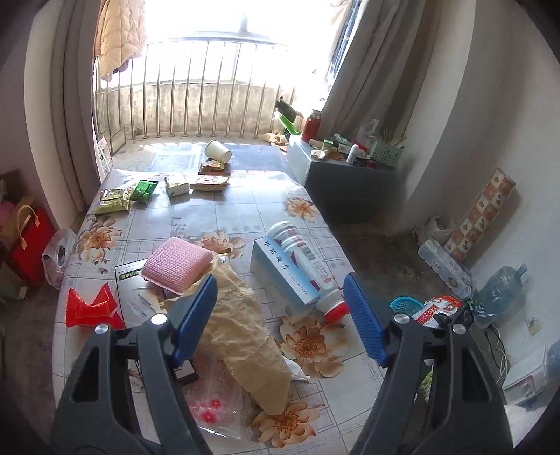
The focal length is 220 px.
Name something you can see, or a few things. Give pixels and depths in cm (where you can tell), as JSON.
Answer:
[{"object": "red foil wrapper", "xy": [90, 306]}, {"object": "crumpled tan paper bag", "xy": [242, 336], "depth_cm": 21.7}, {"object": "blue basket", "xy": [406, 305], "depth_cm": 69.6}, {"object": "red snack bag", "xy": [436, 308], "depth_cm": 51.9}, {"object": "white bottle", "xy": [308, 268], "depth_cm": 33.5}, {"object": "cluttered desk", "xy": [266, 207], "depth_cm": 52.7}]

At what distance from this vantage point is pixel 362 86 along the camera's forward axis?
3.317 ft

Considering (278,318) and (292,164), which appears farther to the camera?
(292,164)

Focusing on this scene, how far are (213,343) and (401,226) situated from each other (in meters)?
1.462

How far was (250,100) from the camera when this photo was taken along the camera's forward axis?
1.902 metres

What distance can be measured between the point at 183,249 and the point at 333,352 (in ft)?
0.940

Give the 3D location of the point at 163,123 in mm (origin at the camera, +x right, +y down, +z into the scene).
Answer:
(-1212, -1014, 1801)

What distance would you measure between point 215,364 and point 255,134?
89.27 inches

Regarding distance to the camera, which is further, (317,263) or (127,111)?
(127,111)

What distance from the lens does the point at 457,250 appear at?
1114 millimetres

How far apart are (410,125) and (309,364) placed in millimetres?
1411

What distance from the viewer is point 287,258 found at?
325mm

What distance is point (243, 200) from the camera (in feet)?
1.748

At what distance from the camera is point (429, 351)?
61 millimetres

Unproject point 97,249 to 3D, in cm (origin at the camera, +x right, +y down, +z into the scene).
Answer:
(-38.0, 5.5, 31.9)

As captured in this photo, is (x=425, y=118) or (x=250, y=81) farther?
(x=250, y=81)

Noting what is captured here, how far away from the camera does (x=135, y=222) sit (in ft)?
1.313

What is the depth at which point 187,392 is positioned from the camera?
198 millimetres
